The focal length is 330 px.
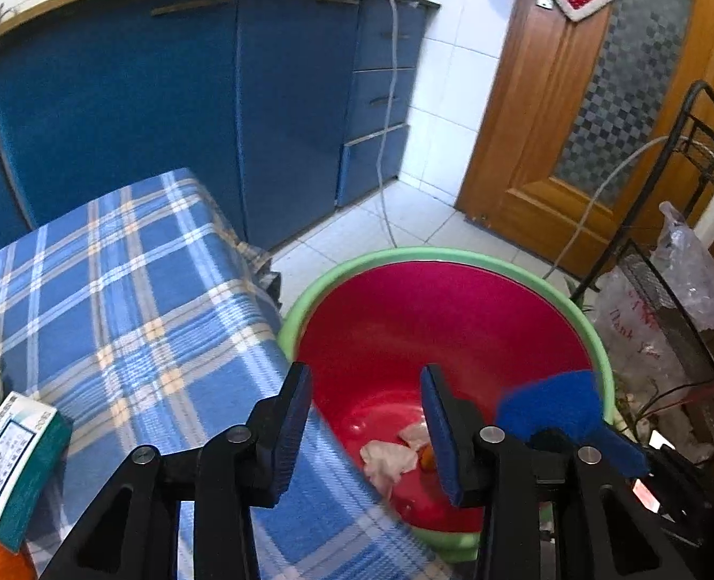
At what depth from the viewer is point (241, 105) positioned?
587 millimetres

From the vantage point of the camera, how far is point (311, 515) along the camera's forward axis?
0.120 metres

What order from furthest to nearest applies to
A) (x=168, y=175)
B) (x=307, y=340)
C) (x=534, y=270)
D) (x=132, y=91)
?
1. (x=534, y=270)
2. (x=132, y=91)
3. (x=168, y=175)
4. (x=307, y=340)

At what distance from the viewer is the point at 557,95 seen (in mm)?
748

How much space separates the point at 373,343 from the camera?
1.102 ft

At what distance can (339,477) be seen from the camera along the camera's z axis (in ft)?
0.436

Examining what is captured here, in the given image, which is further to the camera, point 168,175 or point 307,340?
point 168,175

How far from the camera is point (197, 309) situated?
0.186 meters

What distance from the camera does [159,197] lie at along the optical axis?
25.9cm

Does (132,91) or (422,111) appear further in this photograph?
(422,111)

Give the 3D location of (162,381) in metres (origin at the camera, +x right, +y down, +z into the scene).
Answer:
(-0.106, 0.050, 0.152)

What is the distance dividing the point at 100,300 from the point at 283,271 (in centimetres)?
79.1

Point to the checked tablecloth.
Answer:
(136, 306)

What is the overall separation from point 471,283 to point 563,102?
900mm

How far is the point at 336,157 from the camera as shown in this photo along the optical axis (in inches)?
38.59

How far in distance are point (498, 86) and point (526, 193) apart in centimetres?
38.8

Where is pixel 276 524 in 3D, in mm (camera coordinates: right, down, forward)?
(-36, 103, 115)

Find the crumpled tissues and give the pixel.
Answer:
(388,461)

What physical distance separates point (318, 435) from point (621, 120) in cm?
114.7

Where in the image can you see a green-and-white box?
(13, 465)
